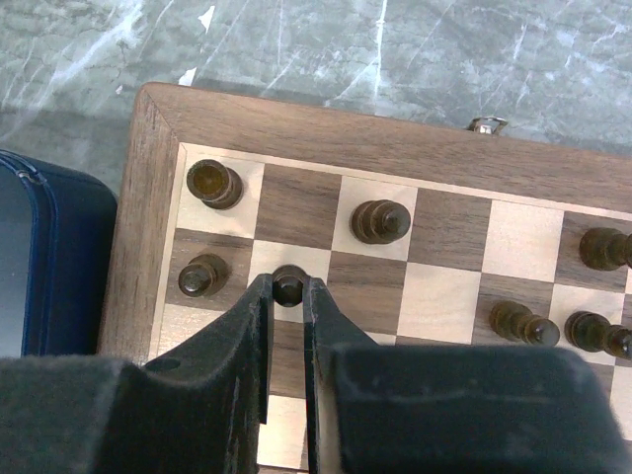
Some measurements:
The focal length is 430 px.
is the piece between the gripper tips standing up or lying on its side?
standing up
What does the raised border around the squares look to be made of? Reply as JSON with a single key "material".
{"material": "wood"}
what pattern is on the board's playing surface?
light and dark checks
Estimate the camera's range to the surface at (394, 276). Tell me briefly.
17 cm or so.
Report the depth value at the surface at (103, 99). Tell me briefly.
Estimated at 19 cm.
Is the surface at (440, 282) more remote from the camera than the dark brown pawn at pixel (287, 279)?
yep
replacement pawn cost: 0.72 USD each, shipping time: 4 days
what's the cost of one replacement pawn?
0.72 USD
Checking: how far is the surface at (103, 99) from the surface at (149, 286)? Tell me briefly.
About 9 cm, straight-line.
